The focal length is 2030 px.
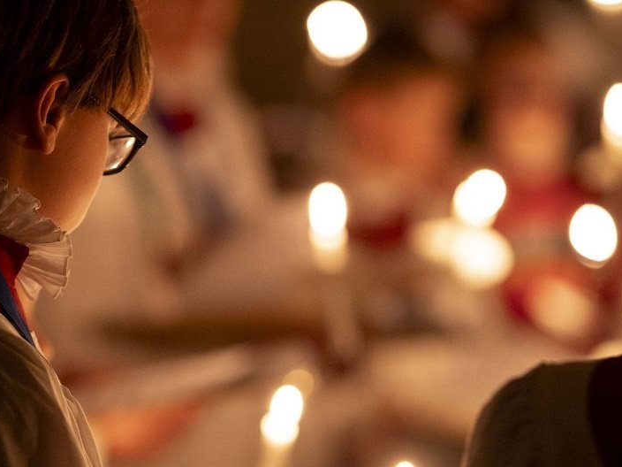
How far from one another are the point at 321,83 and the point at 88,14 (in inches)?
194

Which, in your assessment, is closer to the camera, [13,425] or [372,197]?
[13,425]

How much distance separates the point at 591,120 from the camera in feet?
19.9

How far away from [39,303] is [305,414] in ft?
2.45

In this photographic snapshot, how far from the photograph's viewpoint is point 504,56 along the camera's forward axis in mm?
6066

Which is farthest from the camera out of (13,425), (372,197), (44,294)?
(372,197)

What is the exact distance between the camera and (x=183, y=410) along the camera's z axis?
509 cm

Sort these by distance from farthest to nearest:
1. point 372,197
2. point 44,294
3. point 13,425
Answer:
point 372,197, point 44,294, point 13,425

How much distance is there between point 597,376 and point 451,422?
12.1 ft

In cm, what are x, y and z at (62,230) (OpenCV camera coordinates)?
(-22, 0, 175)

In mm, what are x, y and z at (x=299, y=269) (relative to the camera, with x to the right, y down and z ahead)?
(-34, 103, 5832)

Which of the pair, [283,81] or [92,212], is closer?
[92,212]

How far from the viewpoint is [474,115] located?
618 cm

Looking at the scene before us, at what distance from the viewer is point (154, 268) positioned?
5.65 m

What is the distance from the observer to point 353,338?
18.4 feet

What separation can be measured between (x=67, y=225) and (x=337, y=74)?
15.1ft

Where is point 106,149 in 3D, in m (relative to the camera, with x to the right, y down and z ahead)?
(-0.19, -0.08, 1.84)

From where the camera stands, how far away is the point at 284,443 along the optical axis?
4.42m

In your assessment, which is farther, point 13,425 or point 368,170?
point 368,170

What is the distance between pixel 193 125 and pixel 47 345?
3304mm

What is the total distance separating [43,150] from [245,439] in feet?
11.6

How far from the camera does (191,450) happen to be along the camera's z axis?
513 cm

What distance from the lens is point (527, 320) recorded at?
539cm
